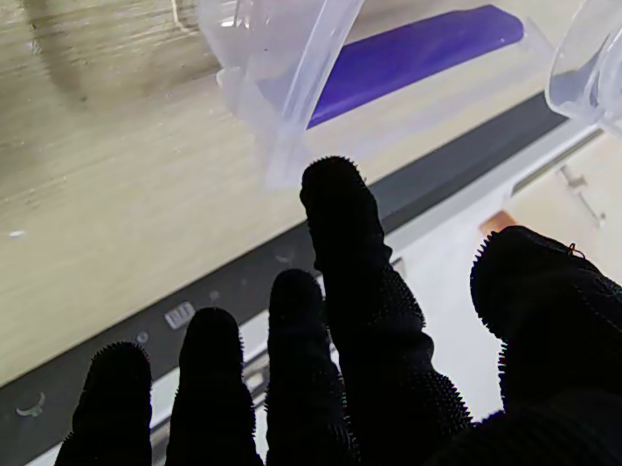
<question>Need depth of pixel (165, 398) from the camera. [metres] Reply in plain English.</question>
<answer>Pixel (165, 398) sits 0.437 metres from the camera.</answer>
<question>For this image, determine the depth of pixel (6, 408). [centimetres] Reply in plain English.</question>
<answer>The distance from the camera to pixel (6, 408) is 41.0 centimetres.</answer>
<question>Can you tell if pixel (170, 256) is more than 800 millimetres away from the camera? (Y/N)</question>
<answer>N</answer>
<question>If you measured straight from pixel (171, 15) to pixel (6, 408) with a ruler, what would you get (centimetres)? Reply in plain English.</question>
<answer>Going straight from pixel (171, 15) to pixel (6, 408) covers 38.6 centimetres.</answer>
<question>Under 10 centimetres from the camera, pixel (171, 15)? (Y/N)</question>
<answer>N</answer>
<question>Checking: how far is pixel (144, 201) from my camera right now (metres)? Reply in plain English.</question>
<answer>Seen from the camera, pixel (144, 201) lies at a depth of 0.269 metres.</answer>
